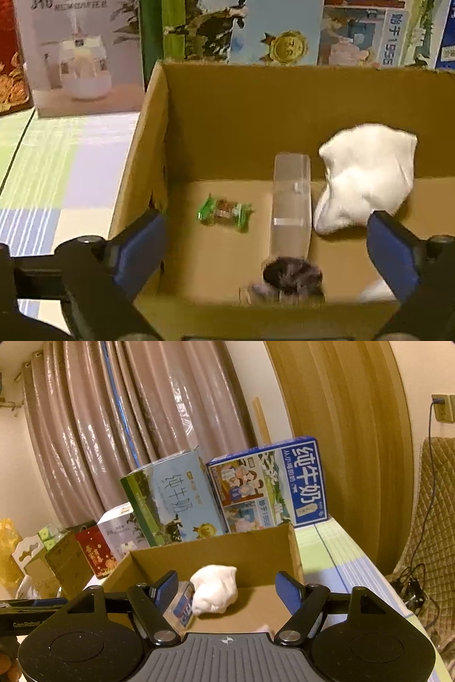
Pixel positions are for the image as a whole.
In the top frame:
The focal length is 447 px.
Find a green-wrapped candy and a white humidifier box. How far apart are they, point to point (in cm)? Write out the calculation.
Green-wrapped candy: at (226, 210), depth ≈ 39.3 cm
White humidifier box: at (78, 30), depth ≈ 43.5 cm
Gap across the image ≈ 23.9 cm
Depth gap = 43.5 - 39.3 = 4.2 cm
Distance = √(gap across the image² + depth gap²) = √(23.9² + 4.2²) = 24.3 cm
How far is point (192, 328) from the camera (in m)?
0.192
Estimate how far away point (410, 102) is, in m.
0.388
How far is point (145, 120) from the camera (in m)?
0.290
